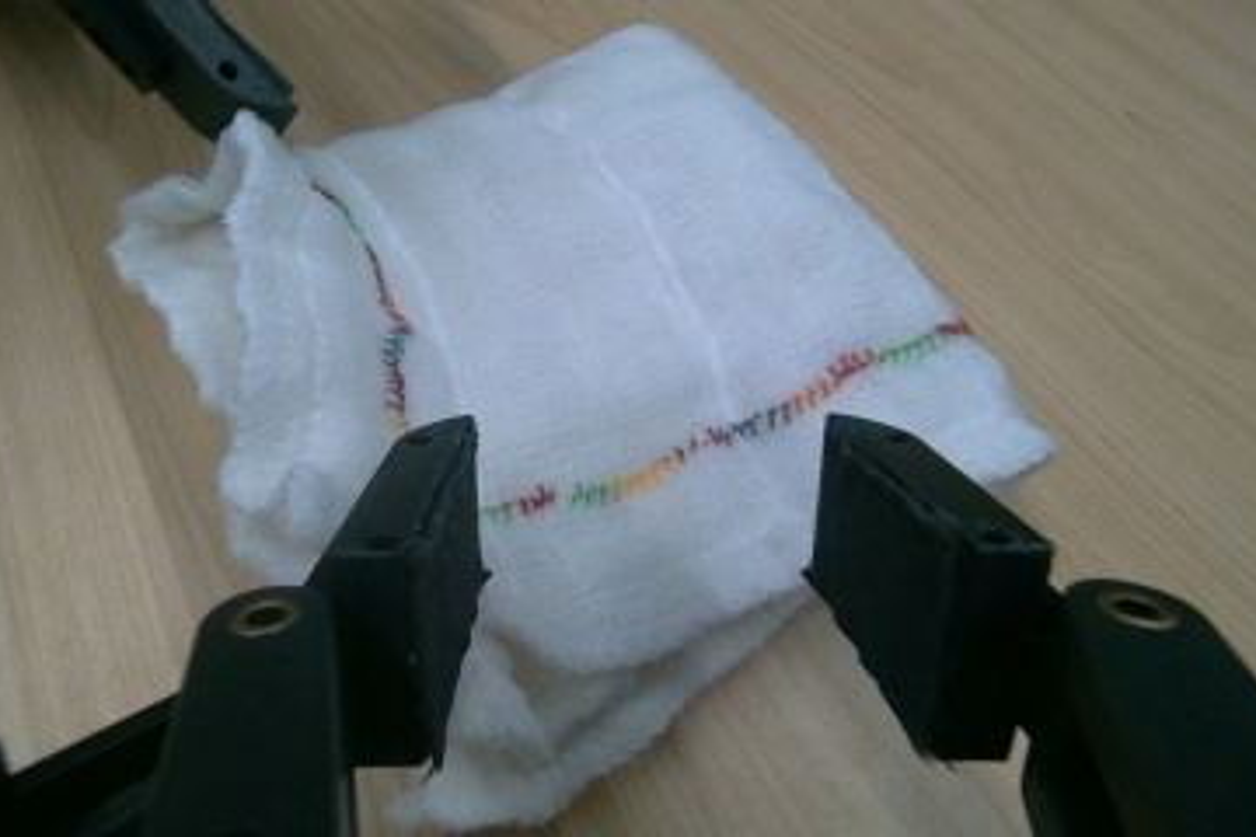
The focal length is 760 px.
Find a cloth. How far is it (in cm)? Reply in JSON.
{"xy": [577, 263], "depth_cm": 14.7}
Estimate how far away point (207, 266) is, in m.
0.14
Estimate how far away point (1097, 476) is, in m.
0.17
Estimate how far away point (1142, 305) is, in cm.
20.1
